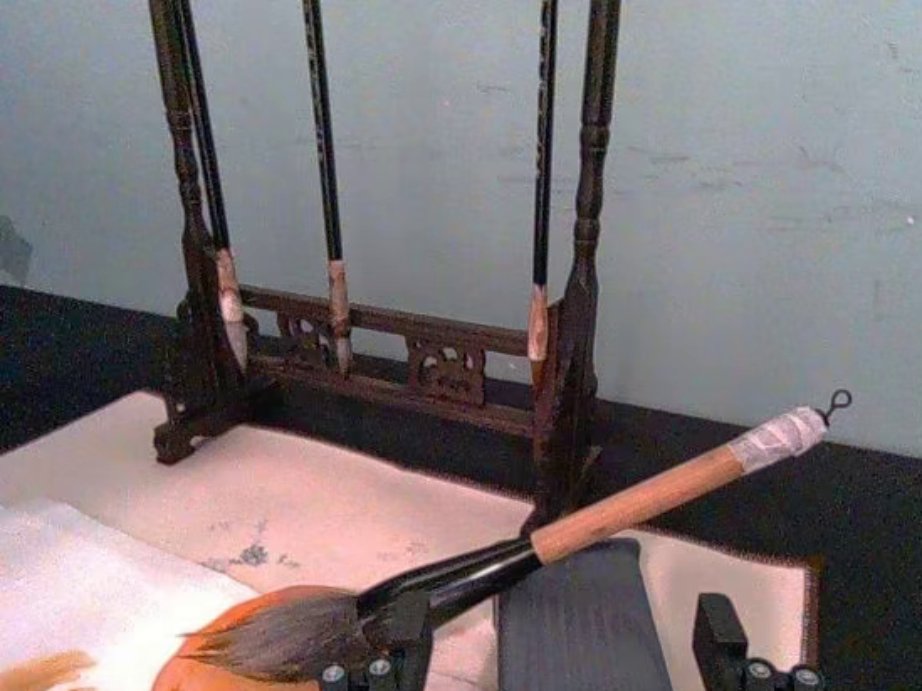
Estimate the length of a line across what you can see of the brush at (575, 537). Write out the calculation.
True span ≈ 22.8 cm
Endpoints: (228, 669), (810, 448)
Apparent span = √((810 - 228)² + (669 - 448)²) = 623 px
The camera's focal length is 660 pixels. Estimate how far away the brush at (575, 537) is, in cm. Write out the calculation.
Depth = focal length × true span / apparent span = 660 × 22.8 / 623 = 24.2 cm
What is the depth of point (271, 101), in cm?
53.4
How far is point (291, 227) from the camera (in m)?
0.580
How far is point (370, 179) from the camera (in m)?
0.529
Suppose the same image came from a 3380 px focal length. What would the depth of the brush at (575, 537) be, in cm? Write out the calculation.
Depth = focal length × true span / apparent span = 3380 × 22.8 / 623 = 123.7 cm
